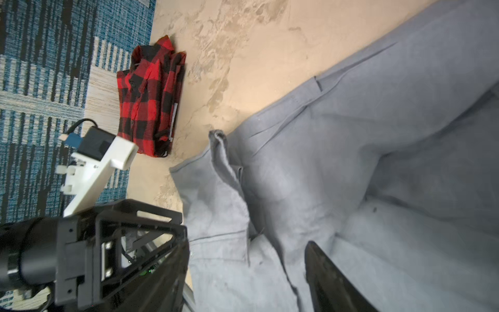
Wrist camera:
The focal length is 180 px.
Check which is nearer my gripper tips — the cloth @ x=364, y=167 or the red-and-black buffalo plaid flannel shirt @ x=149, y=85.
the cloth
